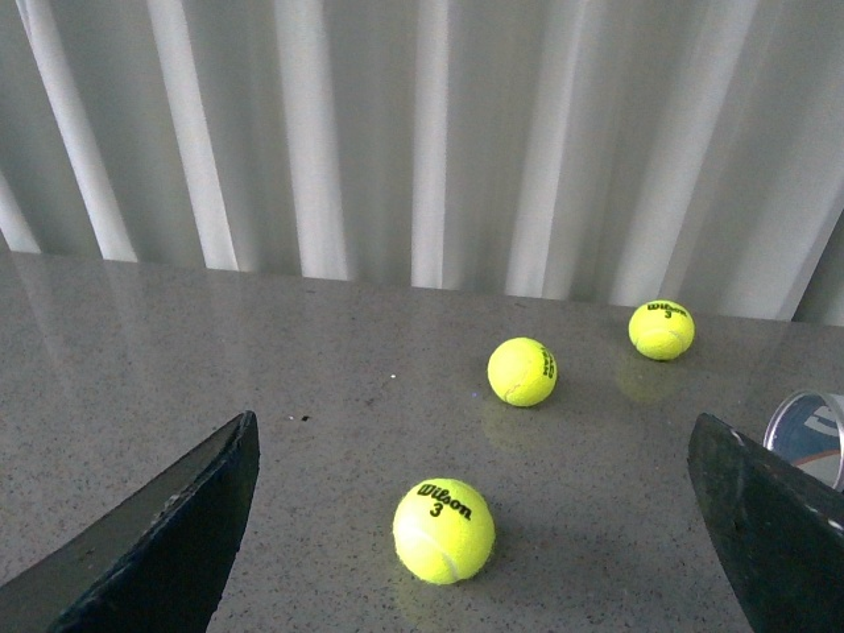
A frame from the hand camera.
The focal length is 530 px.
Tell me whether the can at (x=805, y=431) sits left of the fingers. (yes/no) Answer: No
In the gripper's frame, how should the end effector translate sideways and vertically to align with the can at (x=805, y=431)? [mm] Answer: 277mm to the right, 194mm down
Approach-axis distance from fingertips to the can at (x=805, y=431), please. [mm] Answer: 218mm
